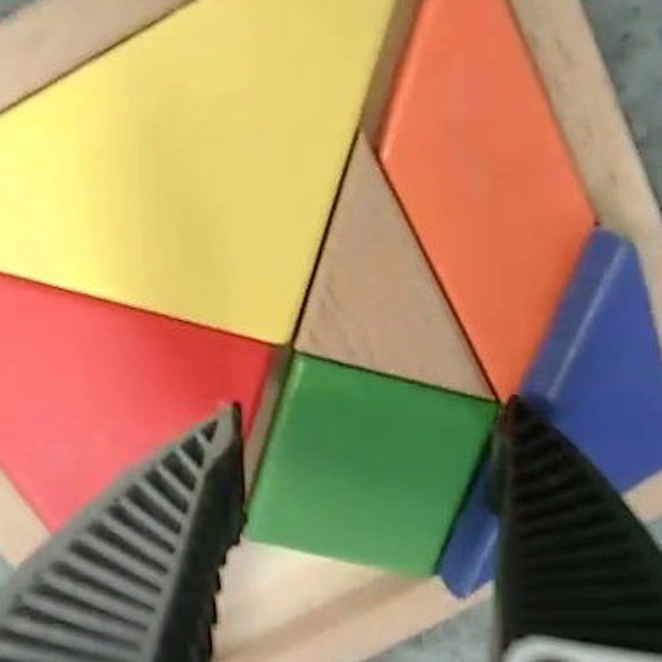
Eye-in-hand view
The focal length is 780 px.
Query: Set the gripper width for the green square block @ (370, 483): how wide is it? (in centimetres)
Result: 3.2 centimetres
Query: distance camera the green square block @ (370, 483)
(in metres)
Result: 0.124 metres
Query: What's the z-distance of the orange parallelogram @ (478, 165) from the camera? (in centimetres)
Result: 10.9 centimetres
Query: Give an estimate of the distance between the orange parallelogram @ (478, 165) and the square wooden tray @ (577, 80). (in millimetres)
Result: 17 millimetres
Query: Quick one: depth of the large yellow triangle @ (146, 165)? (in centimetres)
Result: 10.8 centimetres
